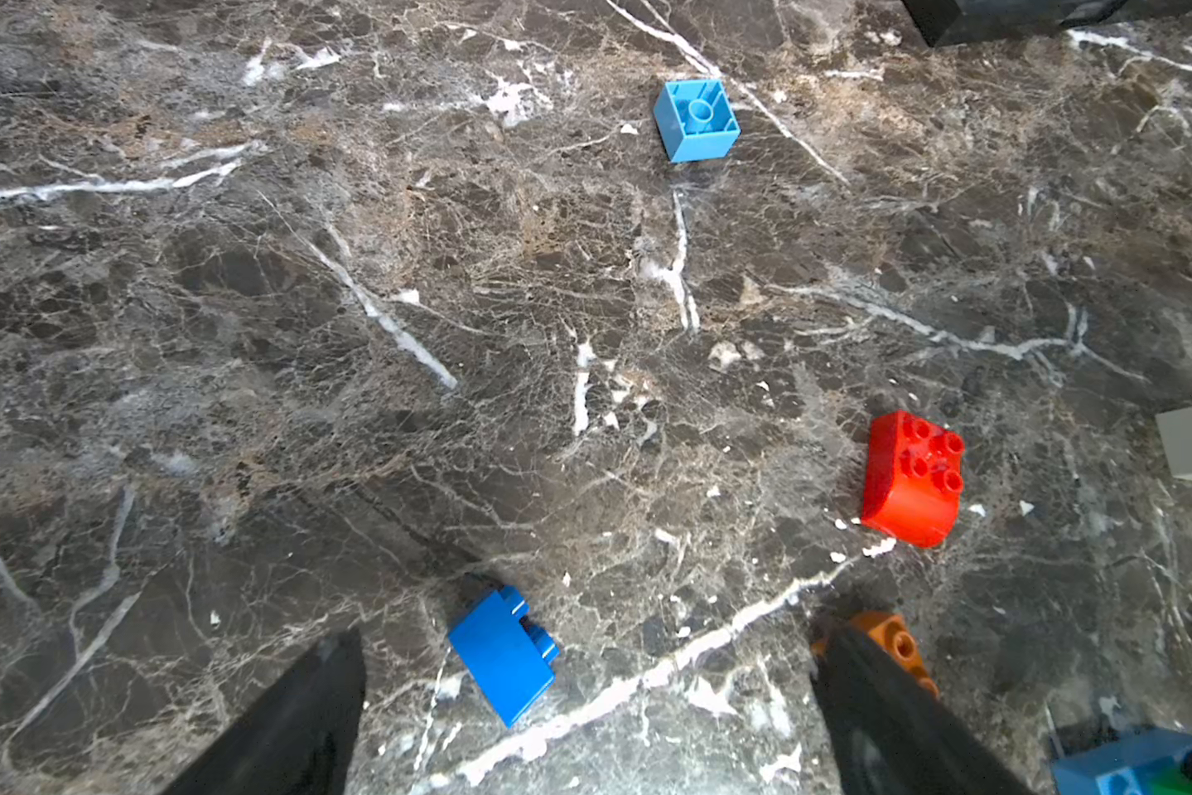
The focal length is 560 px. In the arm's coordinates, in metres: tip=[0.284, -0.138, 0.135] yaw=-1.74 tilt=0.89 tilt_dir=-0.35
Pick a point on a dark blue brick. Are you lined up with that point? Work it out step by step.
Dark blue brick: at (503, 655)
Where the gripper would land, going straight down: (520, 624)
Gap right in the picture ≈ -0.005 m
Gap up in the picture ≈ -0.008 m
Picture right, in the arm's axes = (cos(yaw), sin(yaw)) = (cos(-1.74), sin(-1.74)) = (-0.168, -0.986)
Picture up, in the arm's axes = (-sin(yaw), cos(yaw)) = (0.986, -0.168)
Move = gap right · picture right + gap up · picture up = -0.005 · (-0.168, -0.986) + (-0.008) · (0.986, -0.168) = (-0.007, 0.006) m
Target = tip + move = (0.284, -0.138) + (-0.007, 0.006) = (0.277, -0.132) m
Length of the move = √((-0.007)² + 0.006²) = 0.009 m
Lined up (within 0.02 m)? 0.009 < 0.02, so yes
